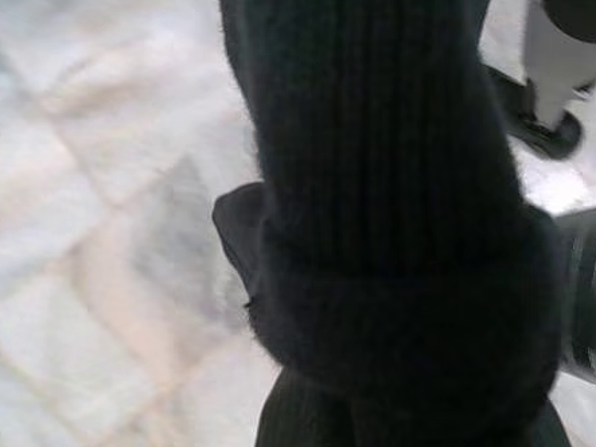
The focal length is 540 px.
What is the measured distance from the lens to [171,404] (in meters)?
0.73

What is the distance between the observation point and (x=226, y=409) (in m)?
0.72

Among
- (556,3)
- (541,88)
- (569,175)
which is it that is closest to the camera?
(556,3)

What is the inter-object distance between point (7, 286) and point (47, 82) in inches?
11.17

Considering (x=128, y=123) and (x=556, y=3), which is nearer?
(x=556, y=3)

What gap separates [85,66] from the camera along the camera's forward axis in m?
0.77

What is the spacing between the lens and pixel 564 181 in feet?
2.24

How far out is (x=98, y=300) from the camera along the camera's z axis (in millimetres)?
748

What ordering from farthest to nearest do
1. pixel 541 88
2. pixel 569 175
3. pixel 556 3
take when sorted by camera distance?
pixel 569 175 > pixel 541 88 > pixel 556 3

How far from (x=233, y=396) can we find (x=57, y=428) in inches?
9.81

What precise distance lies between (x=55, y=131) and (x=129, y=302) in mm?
255

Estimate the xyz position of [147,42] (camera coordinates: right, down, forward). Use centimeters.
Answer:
(-20.2, -24.3, 75.7)

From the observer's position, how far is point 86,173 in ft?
2.49

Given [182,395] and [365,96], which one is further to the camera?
[182,395]

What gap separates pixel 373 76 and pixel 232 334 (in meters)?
0.70

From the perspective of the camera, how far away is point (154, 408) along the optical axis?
734 millimetres

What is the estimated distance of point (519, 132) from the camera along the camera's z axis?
0.67 m

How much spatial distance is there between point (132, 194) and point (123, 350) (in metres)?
0.21

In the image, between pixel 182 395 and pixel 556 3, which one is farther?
pixel 182 395

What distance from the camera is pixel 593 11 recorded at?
0.36 meters

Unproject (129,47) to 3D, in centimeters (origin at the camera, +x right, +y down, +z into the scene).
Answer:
(-22.6, -23.6, 76.0)

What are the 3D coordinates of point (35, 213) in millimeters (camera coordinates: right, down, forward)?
(-356, -12, 765)

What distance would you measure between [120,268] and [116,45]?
0.994ft
